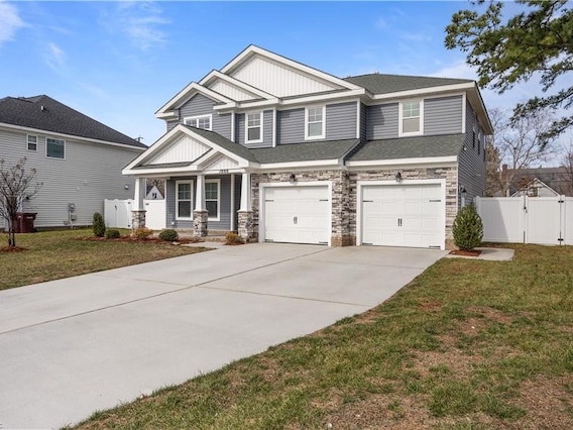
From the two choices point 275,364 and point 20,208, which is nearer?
point 275,364

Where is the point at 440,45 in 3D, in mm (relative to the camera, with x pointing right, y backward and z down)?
(3390, -8699, -3721)

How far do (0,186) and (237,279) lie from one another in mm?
12230

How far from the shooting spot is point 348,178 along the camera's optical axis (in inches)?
571

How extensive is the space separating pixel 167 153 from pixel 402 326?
14.6 meters

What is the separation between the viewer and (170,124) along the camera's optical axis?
2000 cm

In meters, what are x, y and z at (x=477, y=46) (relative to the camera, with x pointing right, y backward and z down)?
(3.68, -7.60, -3.23)

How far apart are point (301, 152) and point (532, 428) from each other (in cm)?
1335

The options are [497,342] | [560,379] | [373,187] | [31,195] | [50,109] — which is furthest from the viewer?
[50,109]

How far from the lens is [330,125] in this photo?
53.4ft

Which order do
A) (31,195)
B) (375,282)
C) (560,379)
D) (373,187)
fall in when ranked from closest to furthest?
1. (560,379)
2. (375,282)
3. (373,187)
4. (31,195)

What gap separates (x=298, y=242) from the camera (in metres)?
15.3

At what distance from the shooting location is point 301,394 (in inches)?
135

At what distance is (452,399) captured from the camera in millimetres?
3279

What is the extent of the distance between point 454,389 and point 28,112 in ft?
88.0

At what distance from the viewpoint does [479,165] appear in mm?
18747

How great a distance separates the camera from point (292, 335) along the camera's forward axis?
5.11 metres

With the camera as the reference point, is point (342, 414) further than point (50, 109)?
No

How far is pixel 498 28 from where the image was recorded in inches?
290

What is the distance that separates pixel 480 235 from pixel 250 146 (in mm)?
10186

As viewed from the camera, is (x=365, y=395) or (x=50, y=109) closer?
(x=365, y=395)

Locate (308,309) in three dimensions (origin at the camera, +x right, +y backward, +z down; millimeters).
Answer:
(351, -6372, 1515)

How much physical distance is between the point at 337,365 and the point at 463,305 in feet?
10.7
